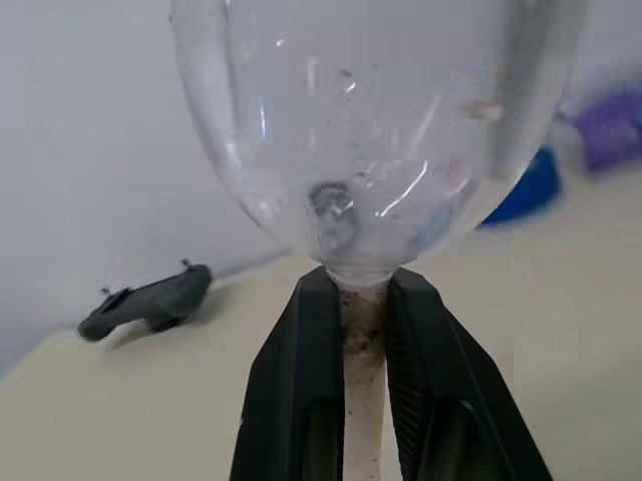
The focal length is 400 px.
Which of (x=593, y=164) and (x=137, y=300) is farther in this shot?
(x=137, y=300)

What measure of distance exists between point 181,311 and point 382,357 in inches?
18.42

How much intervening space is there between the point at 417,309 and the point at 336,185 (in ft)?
0.09

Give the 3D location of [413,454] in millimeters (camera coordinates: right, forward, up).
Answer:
(16, 66, -36)

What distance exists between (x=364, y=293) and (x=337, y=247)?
0.041 feet

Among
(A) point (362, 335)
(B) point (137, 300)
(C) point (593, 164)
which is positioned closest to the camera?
(A) point (362, 335)

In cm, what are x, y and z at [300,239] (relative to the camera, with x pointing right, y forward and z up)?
(-0.3, 7.9, 0.0)

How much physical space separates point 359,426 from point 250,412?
39 mm

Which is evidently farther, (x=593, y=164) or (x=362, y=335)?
(x=593, y=164)

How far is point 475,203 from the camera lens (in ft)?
0.26

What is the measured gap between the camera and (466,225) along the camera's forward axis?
8.1 centimetres

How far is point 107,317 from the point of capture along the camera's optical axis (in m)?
0.56

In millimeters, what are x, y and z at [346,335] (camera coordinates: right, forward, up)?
(6, 83, -20)

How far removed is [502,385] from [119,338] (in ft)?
2.16

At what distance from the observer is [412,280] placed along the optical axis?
84 mm

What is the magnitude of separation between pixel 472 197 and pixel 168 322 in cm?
56.1

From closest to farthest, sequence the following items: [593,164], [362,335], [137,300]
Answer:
[362,335]
[593,164]
[137,300]

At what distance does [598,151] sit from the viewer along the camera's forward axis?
16.80 inches

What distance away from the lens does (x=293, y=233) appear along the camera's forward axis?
79mm

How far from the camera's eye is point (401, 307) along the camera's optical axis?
77mm

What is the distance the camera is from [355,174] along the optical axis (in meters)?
0.07

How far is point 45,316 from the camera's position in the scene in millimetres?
764
